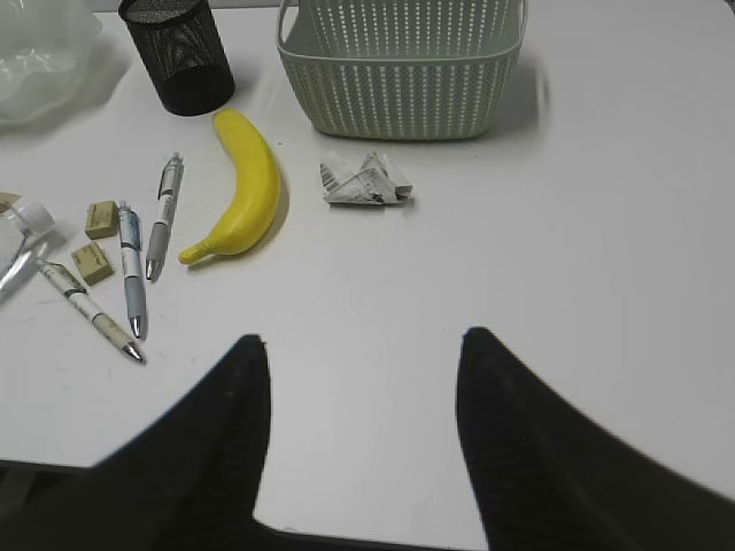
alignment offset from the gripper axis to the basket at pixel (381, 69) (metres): 0.02 to the right; 0.02 up
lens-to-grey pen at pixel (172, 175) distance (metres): 0.51
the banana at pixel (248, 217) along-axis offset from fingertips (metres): 0.31
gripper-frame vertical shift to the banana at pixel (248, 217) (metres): 0.08 down
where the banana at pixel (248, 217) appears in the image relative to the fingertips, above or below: above
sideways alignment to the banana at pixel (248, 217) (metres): 0.08 to the left
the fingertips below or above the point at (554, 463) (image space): above
